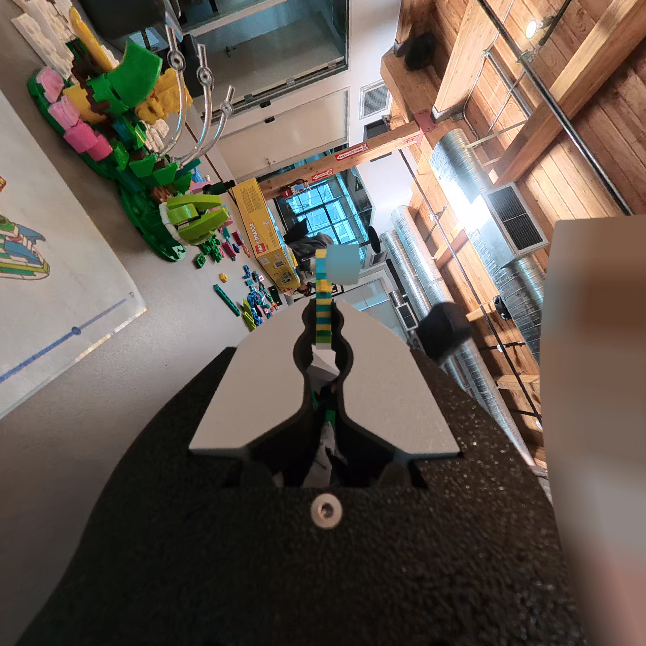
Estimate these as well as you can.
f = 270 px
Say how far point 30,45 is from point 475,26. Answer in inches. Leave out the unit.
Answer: 156.4
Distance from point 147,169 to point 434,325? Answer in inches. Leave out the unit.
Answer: 10.1
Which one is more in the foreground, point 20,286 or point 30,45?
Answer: point 20,286
